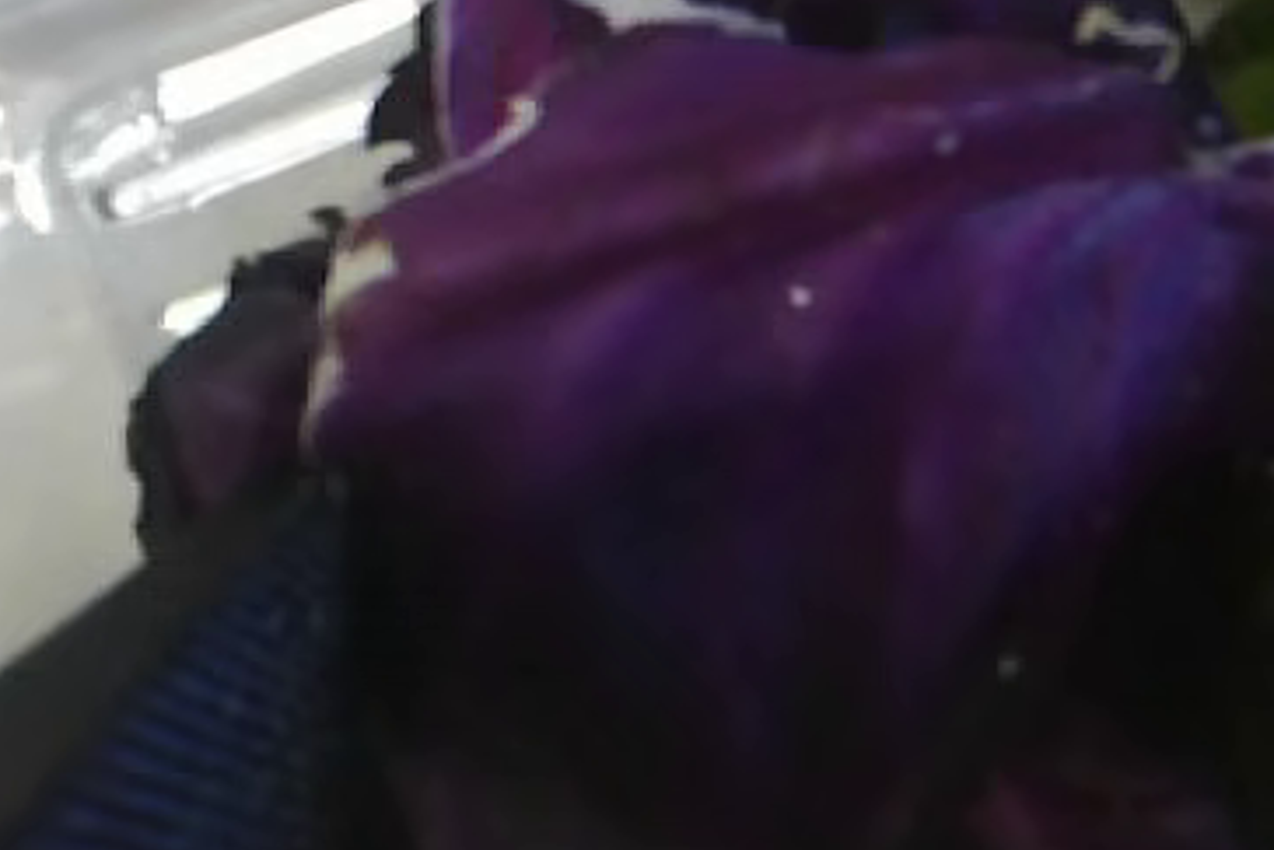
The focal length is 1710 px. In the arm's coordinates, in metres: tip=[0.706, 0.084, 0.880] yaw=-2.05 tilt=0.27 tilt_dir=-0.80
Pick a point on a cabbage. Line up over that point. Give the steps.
Cabbage: pixel (841, 480)
Going straight down, the gripper lands at: (793, 585)
Offset right in the image ≈ 0.002 m
Offset up in the image ≈ 0.012 m
Image right, in the arm's axes = (cos(yaw), sin(yaw)) = (cos(-2.05), sin(-2.05)) = (-0.461, -0.887)
Image up, in the arm's axes = (-sin(yaw), cos(yaw)) = (0.887, -0.461)
Move = offset right × image right + offset up × image up = 0.002 × (-0.461, -0.887) + 0.012 × (0.887, -0.461) = (0.010, -0.007) m
New position = tip + move = (0.706, 0.084) + (0.010, -0.007) = (0.716, 0.077) m
Length of the move = √(0.010² + (-0.007)²) = 0.012 m
Lined up already (within 0.02 m)? 0.012 < 0.02, so yes
